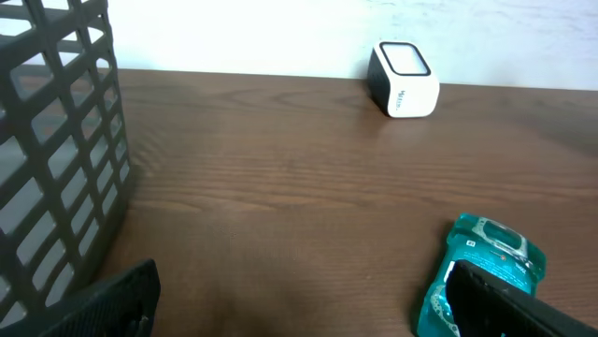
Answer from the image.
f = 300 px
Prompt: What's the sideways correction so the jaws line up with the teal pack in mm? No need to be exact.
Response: right: 154

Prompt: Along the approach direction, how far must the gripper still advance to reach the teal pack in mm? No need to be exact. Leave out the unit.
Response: 129

